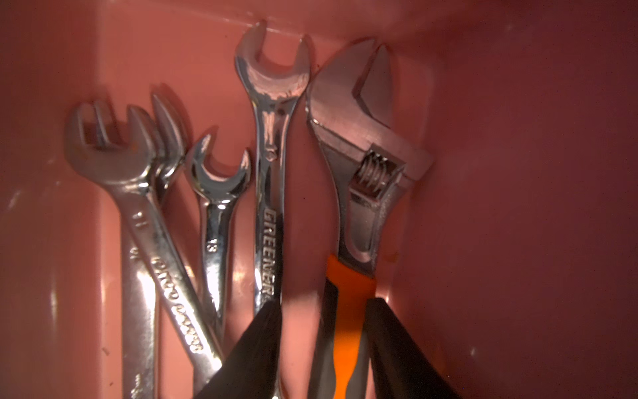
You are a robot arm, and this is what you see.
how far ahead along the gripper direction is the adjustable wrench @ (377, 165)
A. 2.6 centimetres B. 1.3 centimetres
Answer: A
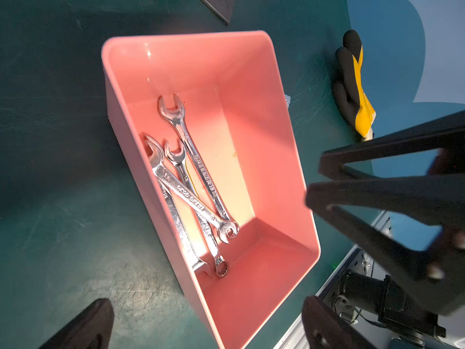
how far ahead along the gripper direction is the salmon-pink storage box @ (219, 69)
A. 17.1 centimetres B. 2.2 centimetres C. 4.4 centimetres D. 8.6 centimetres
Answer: A
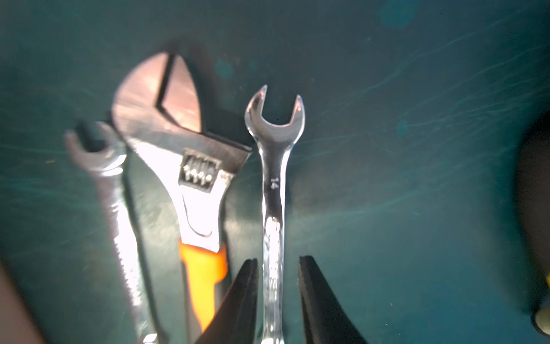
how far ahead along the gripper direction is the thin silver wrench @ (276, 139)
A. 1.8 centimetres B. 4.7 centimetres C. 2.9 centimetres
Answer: C
